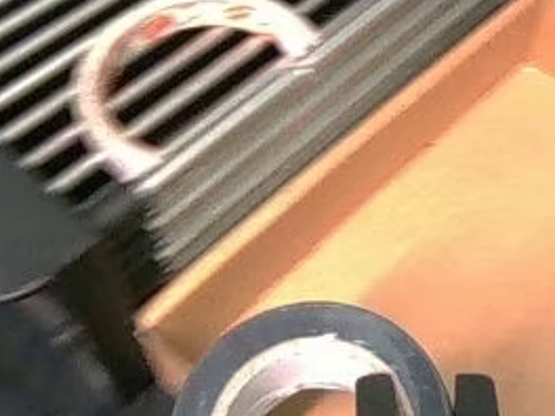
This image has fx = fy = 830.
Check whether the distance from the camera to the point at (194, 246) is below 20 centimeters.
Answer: no
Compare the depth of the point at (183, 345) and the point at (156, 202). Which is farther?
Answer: My answer is the point at (183, 345).
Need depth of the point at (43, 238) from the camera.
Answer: Maybe 19.9 centimeters.
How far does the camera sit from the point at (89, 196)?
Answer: It's about 30.8 centimeters away.
